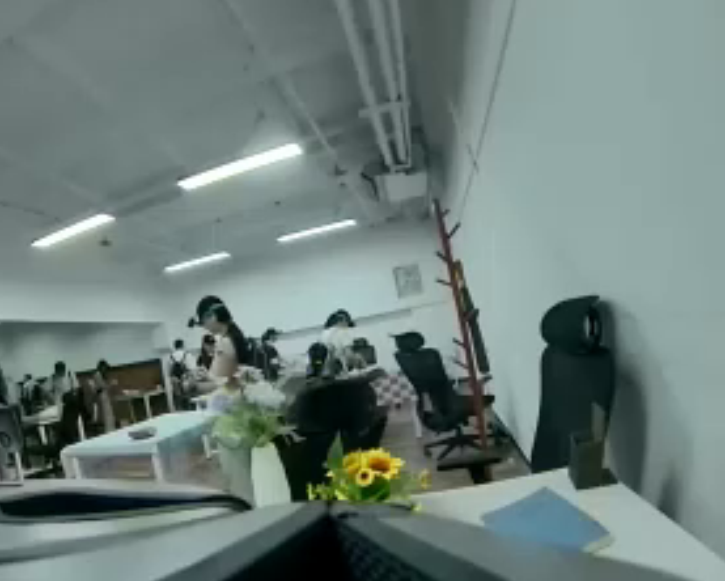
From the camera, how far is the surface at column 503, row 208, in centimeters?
208.0 cm
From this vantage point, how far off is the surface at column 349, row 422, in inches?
39.8 in
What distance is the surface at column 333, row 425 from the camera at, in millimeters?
986 mm
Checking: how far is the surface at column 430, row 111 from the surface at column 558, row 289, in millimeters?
2694 mm
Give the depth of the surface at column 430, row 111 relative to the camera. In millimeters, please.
3590 mm
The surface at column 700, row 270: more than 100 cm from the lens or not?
no
